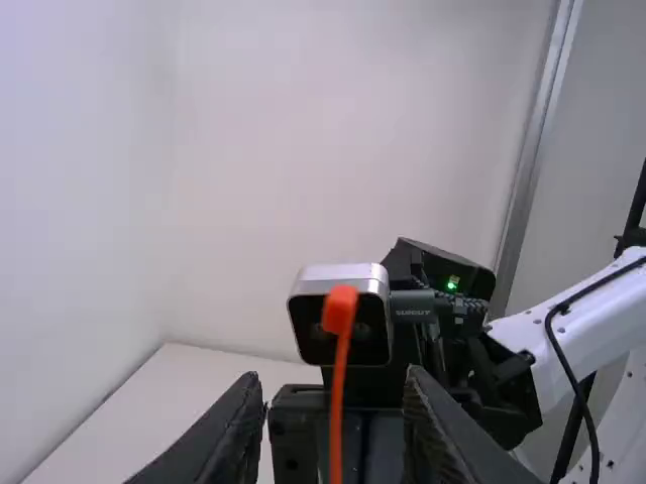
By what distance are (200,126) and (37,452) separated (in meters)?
0.67

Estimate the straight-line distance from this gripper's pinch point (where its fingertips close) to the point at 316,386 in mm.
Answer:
118

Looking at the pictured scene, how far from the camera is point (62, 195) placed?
597mm

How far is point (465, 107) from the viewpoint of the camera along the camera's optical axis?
0.84 meters

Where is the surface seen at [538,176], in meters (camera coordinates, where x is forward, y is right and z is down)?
(0.822, 0.434, -0.145)

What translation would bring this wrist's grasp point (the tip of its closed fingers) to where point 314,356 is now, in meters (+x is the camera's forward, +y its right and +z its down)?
(0.090, -0.009, 0.017)

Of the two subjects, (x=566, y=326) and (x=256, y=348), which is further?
(x=256, y=348)

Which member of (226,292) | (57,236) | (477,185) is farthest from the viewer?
(226,292)

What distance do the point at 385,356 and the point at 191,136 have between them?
0.85 meters

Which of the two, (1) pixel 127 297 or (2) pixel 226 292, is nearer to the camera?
(1) pixel 127 297

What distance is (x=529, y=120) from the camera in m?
0.81

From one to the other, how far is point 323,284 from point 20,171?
1.794 ft

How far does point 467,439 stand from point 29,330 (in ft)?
2.24

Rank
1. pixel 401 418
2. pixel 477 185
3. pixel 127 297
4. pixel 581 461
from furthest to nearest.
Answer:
1. pixel 477 185
2. pixel 127 297
3. pixel 581 461
4. pixel 401 418

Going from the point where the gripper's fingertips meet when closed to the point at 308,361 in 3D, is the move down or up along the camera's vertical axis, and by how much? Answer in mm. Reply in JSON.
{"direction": "down", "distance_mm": 20}

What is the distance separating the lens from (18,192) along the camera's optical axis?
1.698 feet

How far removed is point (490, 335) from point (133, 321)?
77.6 centimetres

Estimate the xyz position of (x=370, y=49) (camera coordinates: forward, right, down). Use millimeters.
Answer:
(827, 83, -414)

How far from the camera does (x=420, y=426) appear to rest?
78 mm

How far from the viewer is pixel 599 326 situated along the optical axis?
306 mm

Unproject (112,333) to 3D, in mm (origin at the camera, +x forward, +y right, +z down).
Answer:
(774, -434, 173)

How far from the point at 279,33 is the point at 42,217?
580mm

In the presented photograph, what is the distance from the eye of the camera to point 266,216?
920 mm

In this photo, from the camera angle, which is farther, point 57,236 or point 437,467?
point 57,236

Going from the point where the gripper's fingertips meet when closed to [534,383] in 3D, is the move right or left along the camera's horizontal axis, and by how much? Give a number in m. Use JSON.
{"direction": "right", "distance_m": 0.147}

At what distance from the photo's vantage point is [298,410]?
186 mm

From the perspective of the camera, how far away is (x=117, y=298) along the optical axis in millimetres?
777
